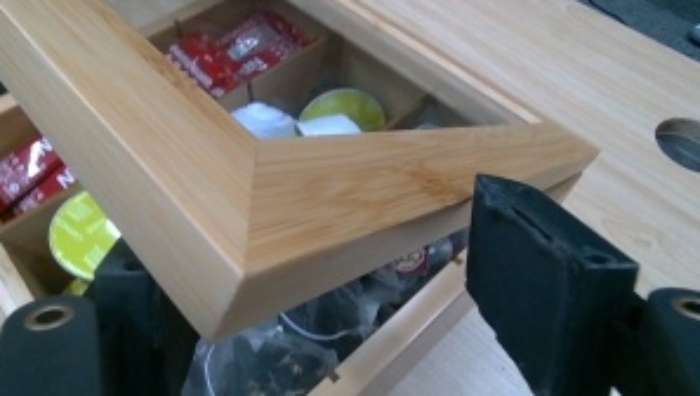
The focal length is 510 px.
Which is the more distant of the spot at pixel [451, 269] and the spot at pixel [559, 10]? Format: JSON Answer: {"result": "spot at pixel [559, 10]"}
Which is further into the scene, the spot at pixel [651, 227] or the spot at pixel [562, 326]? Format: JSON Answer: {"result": "spot at pixel [651, 227]"}
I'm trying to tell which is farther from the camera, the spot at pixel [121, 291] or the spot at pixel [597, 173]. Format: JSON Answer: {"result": "spot at pixel [597, 173]"}
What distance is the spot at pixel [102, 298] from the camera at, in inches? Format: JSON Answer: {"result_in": 2.7}
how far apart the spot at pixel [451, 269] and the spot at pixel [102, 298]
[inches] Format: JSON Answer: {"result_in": 6.4}
